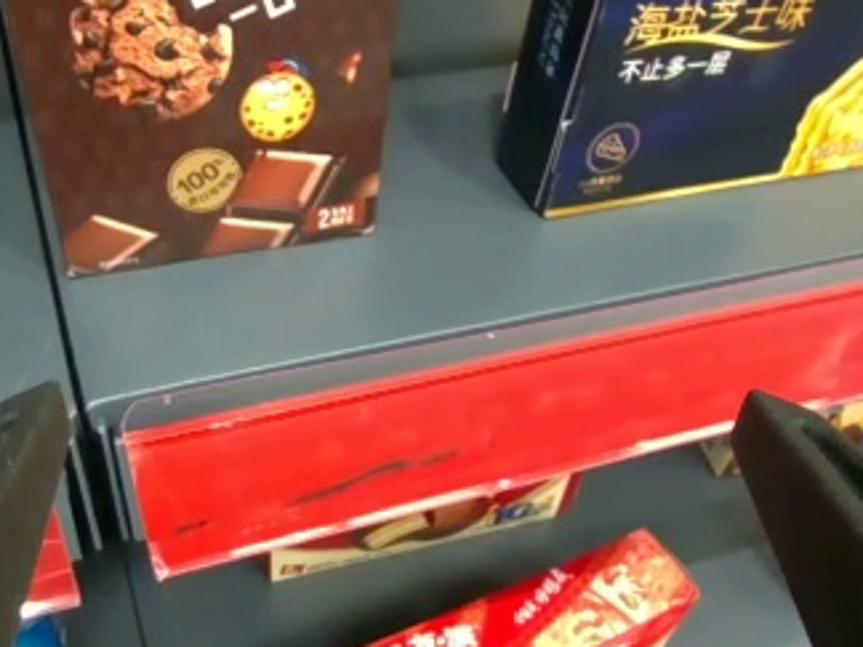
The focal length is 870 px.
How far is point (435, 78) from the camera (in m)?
0.28
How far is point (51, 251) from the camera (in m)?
0.23
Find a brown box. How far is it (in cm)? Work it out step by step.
Position in the image: (203, 67)
Edge pixels: (30, 119), (382, 119)
Size in pixels = 382 - 30 = 352 px
Actual size ≈ 8.0 cm
Depth = focal length * actual size / size in pixels = 870 * 8.0 / 352 = 19.8 cm
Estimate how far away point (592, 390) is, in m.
0.22
